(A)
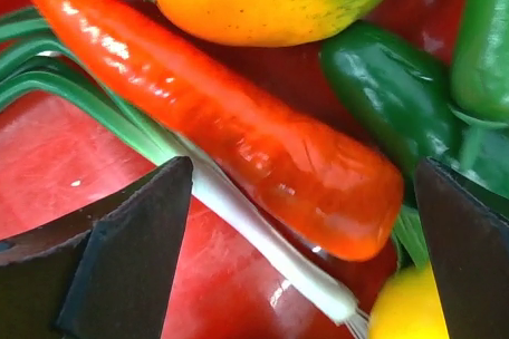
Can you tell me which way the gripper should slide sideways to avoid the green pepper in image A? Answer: left
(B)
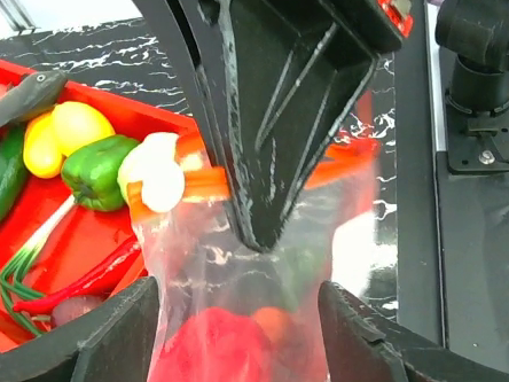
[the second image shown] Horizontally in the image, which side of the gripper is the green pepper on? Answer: left
